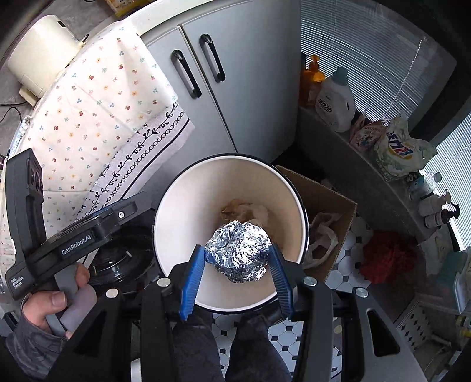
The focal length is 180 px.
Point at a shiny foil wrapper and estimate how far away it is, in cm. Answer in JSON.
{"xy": [238, 247], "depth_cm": 11.9}
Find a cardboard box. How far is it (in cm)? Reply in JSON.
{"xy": [318, 198], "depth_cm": 56.6}
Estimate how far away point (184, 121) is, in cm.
35.1
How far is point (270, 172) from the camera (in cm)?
26.6
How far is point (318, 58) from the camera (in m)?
0.41
